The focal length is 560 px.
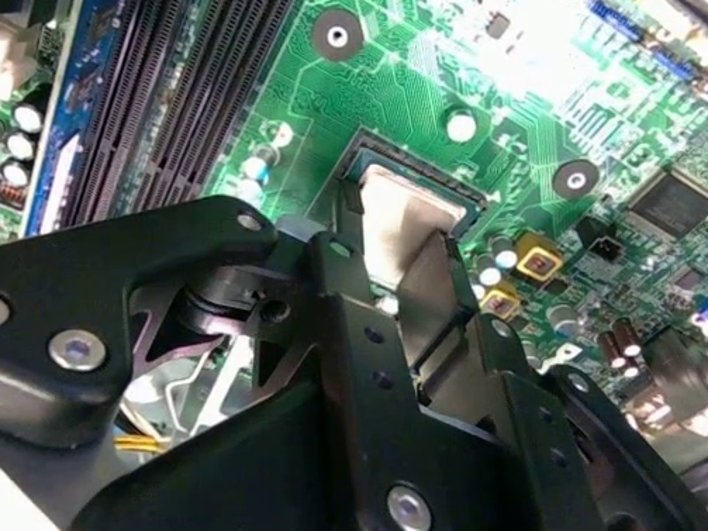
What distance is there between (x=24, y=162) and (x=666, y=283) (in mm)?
190

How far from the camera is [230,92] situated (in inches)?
5.49

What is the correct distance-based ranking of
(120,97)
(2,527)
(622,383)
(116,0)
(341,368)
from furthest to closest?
(622,383) > (120,97) > (116,0) > (341,368) > (2,527)

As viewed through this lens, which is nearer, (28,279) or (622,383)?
(28,279)

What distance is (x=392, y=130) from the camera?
0.479ft

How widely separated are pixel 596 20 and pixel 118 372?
0.125 m

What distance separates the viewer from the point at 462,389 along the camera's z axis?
114mm

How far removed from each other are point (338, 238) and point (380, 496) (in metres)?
0.065

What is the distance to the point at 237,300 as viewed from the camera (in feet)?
0.365

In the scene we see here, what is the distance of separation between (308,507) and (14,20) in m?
0.108

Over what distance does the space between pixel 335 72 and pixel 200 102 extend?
3.5 centimetres

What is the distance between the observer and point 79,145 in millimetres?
138

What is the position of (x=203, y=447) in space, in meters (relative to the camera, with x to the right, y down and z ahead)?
(-0.018, 0.022, 0.067)

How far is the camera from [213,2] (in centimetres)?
12.4

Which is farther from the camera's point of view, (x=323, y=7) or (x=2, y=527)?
(x=323, y=7)

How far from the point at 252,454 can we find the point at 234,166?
0.330 feet

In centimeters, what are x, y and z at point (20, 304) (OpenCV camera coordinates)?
(-4.2, 0.5, 6.8)

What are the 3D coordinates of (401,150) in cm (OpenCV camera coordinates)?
(1.3, -3.1, 14.8)

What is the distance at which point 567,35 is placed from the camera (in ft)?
0.429

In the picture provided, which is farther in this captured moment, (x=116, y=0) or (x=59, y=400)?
(x=116, y=0)

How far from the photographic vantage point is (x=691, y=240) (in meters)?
0.165

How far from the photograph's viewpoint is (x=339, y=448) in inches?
2.80

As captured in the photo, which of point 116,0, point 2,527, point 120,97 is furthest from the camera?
point 120,97
